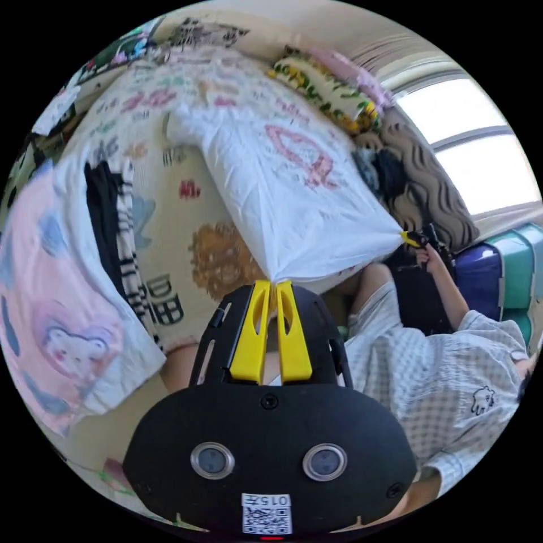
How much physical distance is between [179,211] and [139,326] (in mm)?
237

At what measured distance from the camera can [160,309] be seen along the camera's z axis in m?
0.241

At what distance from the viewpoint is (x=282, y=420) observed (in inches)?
1.57

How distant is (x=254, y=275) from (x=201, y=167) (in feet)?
0.982

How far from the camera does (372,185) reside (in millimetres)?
796

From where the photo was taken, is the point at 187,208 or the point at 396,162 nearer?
the point at 187,208

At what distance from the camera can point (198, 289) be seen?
0.282 meters

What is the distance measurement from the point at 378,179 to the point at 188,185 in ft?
3.508

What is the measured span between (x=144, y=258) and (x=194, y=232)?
114 millimetres

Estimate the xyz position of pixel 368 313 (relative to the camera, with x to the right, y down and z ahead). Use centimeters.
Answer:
(34.8, 13.2, 52.0)

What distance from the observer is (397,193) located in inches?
33.10

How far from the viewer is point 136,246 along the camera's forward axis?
0.233 meters

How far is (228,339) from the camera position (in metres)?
0.074

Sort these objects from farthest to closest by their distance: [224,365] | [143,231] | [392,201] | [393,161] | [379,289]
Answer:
[392,201] → [393,161] → [379,289] → [143,231] → [224,365]

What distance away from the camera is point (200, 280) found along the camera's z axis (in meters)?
0.288

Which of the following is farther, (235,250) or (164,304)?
(235,250)

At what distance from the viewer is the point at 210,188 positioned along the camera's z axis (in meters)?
0.317

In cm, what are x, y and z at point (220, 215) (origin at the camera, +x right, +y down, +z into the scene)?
(-12.1, -13.9, 32.6)

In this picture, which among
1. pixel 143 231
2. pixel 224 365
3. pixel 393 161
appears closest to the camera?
pixel 224 365

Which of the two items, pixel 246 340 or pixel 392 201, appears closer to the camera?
pixel 246 340

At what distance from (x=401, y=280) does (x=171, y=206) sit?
1.142m

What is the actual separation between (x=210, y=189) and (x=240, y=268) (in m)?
0.198

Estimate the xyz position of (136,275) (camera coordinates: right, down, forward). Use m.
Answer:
(-0.247, -0.005, 0.219)
